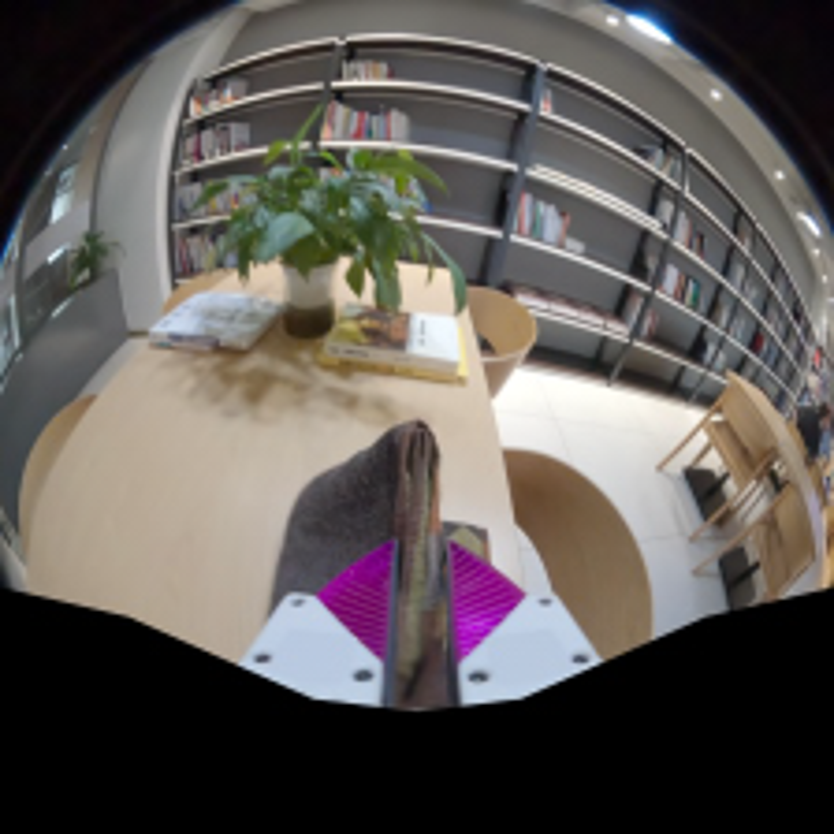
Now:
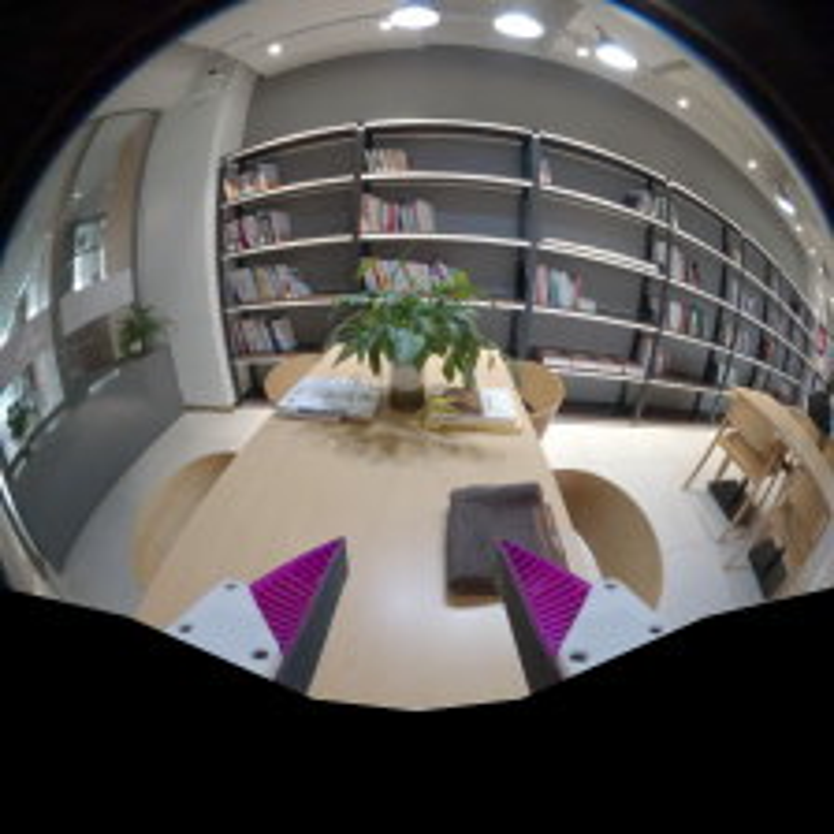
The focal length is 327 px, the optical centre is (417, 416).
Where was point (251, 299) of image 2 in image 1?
[198, 214]
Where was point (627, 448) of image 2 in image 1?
[599, 410]
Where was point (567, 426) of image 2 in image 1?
[534, 374]
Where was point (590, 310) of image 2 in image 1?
[577, 252]
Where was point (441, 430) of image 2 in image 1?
[340, 368]
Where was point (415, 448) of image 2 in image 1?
[291, 396]
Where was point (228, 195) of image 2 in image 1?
[192, 111]
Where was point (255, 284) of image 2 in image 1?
[203, 198]
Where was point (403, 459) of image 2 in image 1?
[268, 413]
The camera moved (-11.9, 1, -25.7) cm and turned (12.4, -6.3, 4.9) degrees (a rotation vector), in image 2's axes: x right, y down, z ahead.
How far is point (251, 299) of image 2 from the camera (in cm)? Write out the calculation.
In image 1: (198, 214)
Lens distortion: too large to triangulate
Depth by eye ≈ 207.4 cm
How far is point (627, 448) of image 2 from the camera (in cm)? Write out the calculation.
In image 1: (599, 410)
Lens distortion: too large to triangulate
Depth by eye ≈ 195.6 cm
